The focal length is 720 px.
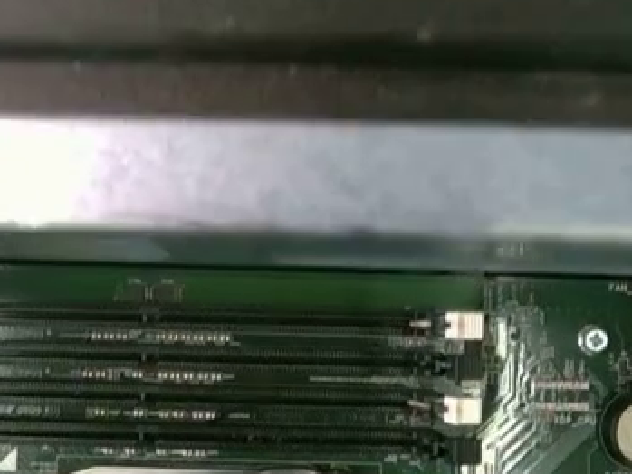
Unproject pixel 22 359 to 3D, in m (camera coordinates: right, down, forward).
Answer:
(-0.078, 0.032, 0.182)

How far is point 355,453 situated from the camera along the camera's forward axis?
18.8 centimetres

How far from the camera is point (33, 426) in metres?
0.181

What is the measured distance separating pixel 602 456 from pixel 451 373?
0.174 ft

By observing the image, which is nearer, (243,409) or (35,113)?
(35,113)

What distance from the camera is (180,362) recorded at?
0.186 m

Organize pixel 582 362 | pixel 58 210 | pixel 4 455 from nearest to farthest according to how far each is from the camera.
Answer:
pixel 58 210 < pixel 4 455 < pixel 582 362

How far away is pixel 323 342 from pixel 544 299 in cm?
6.1

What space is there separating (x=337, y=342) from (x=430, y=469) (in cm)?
4.2

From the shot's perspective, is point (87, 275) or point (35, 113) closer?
point (35, 113)

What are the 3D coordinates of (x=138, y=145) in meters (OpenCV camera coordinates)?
(-0.011, -0.005, 0.043)

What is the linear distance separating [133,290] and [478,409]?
9.3 cm

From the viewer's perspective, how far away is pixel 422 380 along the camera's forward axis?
0.189m

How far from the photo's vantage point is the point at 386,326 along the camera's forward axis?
0.630ft

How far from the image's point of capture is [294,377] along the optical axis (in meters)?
0.188

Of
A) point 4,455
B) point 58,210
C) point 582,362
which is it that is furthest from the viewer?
point 582,362

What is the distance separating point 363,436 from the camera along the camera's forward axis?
18.8 centimetres

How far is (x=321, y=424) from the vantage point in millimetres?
188

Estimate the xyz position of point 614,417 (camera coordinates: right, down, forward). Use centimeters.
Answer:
(7.9, 4.8, 19.4)

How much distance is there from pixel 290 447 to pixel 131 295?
5.8 centimetres

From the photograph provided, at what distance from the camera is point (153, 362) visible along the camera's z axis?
185mm

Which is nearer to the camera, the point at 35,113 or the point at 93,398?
the point at 35,113

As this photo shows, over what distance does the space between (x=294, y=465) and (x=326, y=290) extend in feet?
0.155
